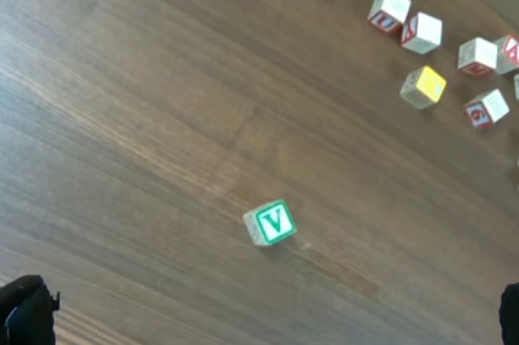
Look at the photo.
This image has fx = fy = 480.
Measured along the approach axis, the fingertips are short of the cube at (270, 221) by twenty-five centimetres.
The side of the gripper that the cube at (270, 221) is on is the left.
